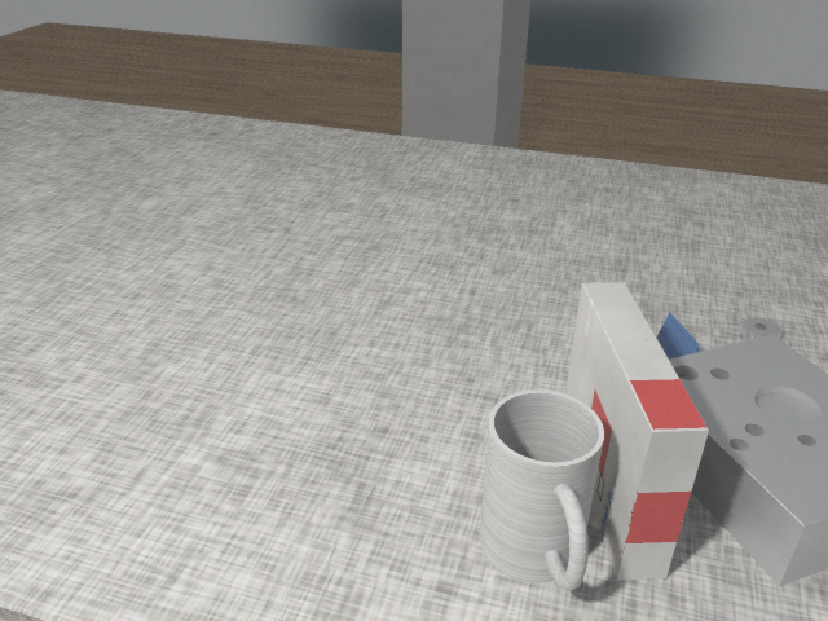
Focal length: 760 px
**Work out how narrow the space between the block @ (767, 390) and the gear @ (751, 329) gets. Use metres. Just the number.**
0.07

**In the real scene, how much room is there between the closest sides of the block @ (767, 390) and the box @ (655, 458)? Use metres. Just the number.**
0.02

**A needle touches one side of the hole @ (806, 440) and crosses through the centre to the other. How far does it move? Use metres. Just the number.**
0.01

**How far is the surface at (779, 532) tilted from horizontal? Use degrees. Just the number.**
90

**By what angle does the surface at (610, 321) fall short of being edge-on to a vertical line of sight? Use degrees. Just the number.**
89

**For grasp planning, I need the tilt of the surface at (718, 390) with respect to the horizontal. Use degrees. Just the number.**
0

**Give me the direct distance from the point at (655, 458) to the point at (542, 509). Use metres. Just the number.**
0.07

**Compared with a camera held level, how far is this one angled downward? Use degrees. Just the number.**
33

